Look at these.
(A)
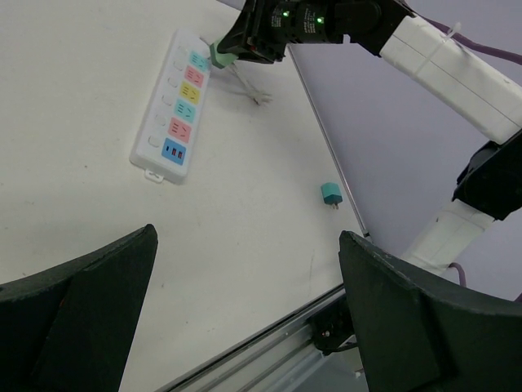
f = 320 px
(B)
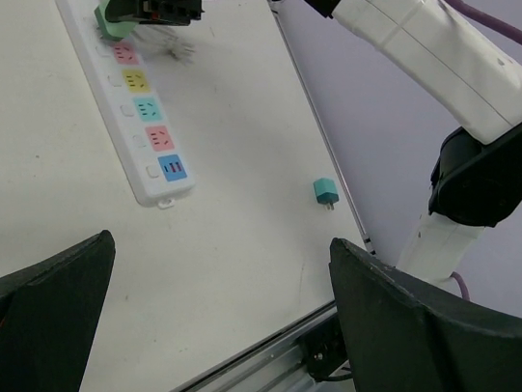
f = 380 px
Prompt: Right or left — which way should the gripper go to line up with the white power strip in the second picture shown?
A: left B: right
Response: A

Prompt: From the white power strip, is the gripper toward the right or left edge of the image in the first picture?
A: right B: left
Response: A

